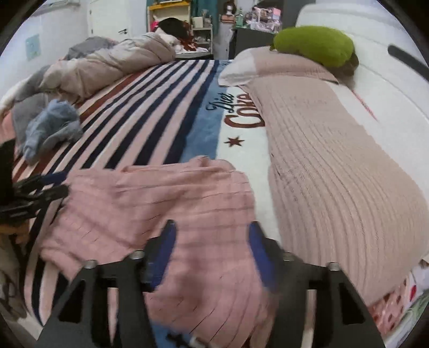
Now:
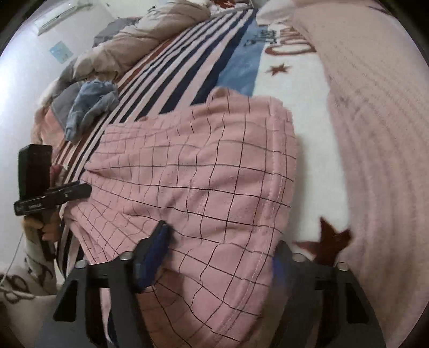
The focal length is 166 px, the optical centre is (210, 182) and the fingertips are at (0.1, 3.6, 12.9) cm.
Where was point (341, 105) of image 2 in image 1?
[277, 177]
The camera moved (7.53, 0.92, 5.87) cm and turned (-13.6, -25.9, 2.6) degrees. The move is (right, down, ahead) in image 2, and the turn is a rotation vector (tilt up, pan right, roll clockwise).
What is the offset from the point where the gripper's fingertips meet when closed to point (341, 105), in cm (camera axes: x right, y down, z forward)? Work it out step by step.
Match in image 1: (277, 177)
Lens distortion: too large to triangulate
Depth ≈ 10.9 cm
Right of the camera ≈ 12.8 cm
Down from the camera ≈ -7.5 cm
From the fingertips = (right, down, depth) - fingertips = (12.8, -7.5, 10.9) - (0.1, 3.6, 12.9) = (12.7, -11.1, -2.0) cm
Would the fingertips close on that exact spot? no
